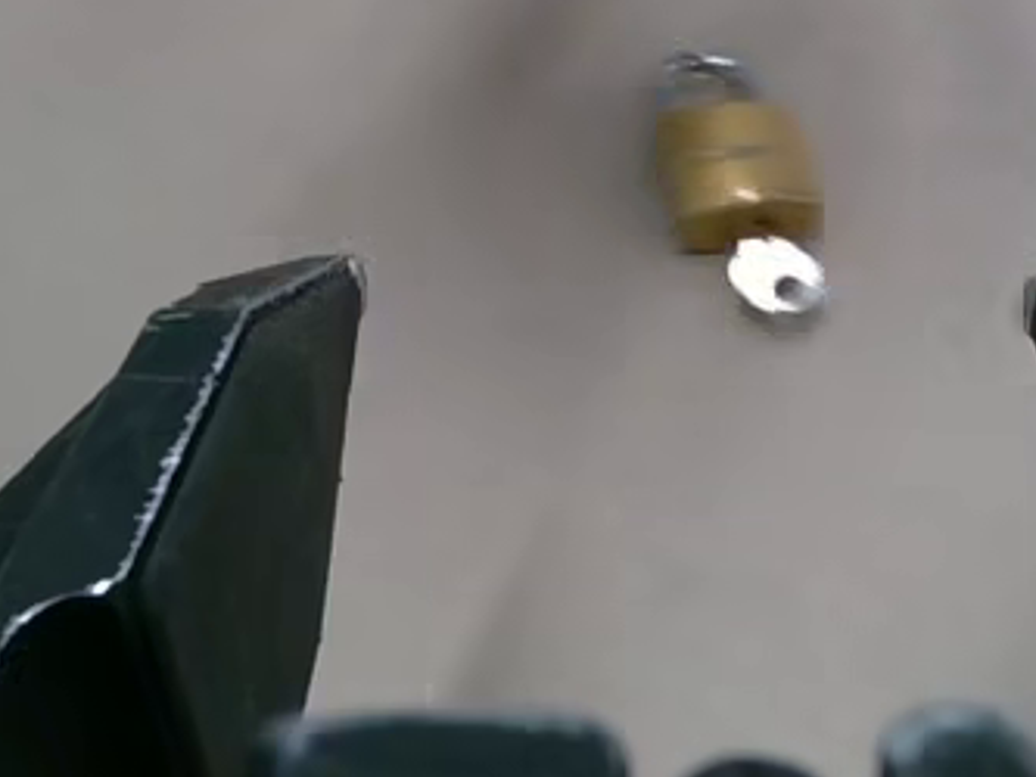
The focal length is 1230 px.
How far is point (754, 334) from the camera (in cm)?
18.1
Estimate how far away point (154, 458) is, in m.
0.06
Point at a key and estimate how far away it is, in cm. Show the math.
Pixel: (773, 278)
Opposite edges: (729, 279), (822, 279)
Apparent size = 822 − 729 = 93 px
True size ≈ 1.4 cm
Distance from the camera = focal length × true size / apparent size = 1230 × 1.4 / 93 = 18.5 cm
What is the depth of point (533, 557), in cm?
15.3
